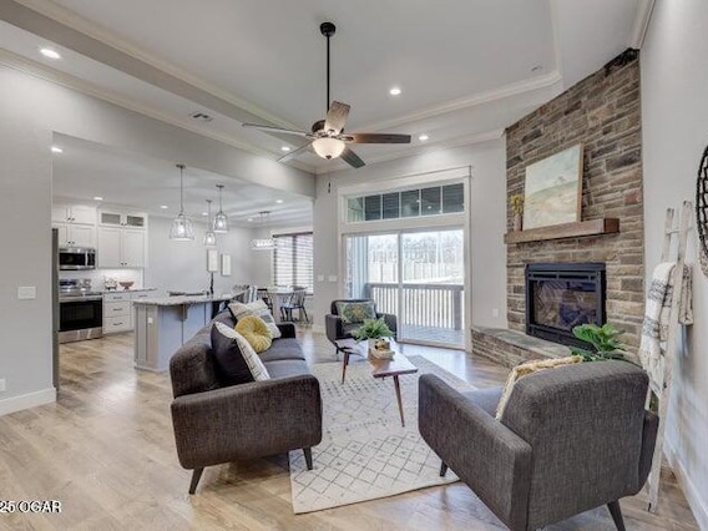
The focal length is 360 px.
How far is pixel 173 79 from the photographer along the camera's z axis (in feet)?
12.6

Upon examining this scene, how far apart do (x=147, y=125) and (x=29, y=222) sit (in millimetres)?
1626

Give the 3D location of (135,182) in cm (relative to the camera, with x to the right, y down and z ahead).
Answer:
(-383, -145, 643)

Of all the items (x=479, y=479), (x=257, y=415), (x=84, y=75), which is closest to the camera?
(x=479, y=479)

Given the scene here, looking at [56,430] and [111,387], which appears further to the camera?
[111,387]

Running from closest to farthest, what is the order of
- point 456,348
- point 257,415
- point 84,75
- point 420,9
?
point 257,415, point 420,9, point 84,75, point 456,348

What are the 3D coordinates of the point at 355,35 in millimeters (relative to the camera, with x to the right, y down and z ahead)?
(23, -2070, 3232)

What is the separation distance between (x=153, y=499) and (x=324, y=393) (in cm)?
182

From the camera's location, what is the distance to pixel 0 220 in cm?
332

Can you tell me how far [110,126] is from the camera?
397cm

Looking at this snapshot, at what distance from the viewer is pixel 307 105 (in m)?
4.55

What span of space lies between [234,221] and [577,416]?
33.9ft

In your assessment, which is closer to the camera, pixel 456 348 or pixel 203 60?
pixel 203 60

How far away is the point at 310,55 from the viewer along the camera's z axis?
139 inches

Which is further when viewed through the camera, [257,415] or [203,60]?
[203,60]

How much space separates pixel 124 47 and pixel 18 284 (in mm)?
2402

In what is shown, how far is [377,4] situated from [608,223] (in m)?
2.83

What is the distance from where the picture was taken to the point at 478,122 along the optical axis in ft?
15.5

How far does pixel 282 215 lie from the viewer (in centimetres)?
982

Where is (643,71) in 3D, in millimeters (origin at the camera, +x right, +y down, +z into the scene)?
(2448, -1634, 2946)

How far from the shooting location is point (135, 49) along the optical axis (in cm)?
345

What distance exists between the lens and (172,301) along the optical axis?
4.87m

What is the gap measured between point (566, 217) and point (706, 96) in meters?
2.24
